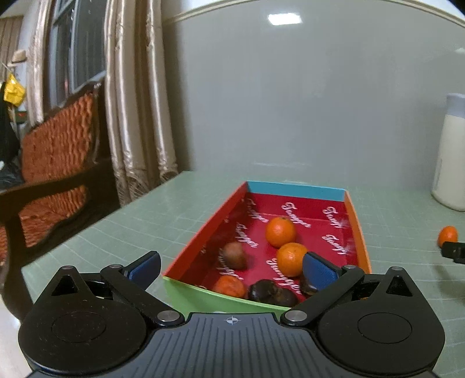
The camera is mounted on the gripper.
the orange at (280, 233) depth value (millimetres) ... 261
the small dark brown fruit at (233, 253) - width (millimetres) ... 25
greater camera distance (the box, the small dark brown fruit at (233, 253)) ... box
